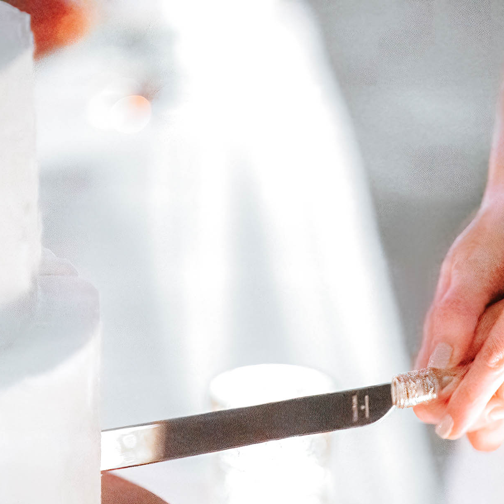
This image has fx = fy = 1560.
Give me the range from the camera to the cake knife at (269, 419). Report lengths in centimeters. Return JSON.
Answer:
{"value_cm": 77.9}
